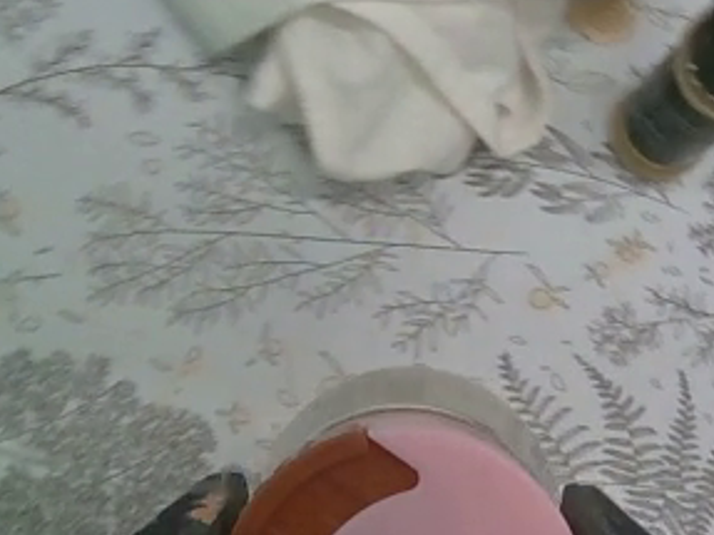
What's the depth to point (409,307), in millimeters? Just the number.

375

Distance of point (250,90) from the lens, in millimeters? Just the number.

355

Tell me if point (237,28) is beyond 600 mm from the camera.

nope

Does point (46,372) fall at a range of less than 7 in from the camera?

nope

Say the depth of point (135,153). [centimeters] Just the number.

38

